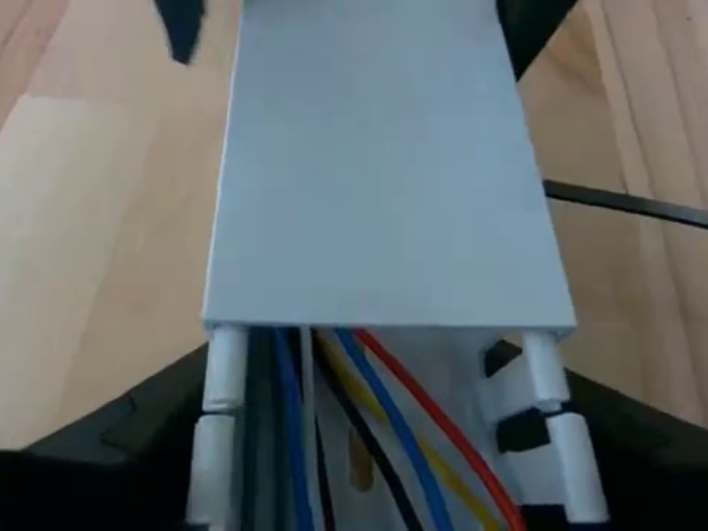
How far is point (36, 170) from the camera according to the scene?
133mm

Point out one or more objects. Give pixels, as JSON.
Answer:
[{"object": "cables", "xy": [370, 440]}]

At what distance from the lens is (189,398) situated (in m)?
0.071

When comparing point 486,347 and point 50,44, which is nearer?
point 486,347

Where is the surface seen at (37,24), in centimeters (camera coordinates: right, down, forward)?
(-11.1, -8.5, 15.8)

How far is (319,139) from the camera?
8.8cm

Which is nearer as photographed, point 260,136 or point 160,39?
point 260,136

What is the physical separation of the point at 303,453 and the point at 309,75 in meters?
0.074

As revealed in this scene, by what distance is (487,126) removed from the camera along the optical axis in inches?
3.69

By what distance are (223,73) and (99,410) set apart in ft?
0.410

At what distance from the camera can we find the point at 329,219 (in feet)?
0.266

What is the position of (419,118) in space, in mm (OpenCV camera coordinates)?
(12, -28, 92)

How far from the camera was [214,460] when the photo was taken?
0.062m

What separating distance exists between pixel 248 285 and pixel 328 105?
1.55 inches

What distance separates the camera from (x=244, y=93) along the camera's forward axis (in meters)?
0.090

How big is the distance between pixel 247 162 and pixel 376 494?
0.076 m

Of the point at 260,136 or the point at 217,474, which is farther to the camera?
the point at 260,136

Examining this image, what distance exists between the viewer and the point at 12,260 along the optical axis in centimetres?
12.1
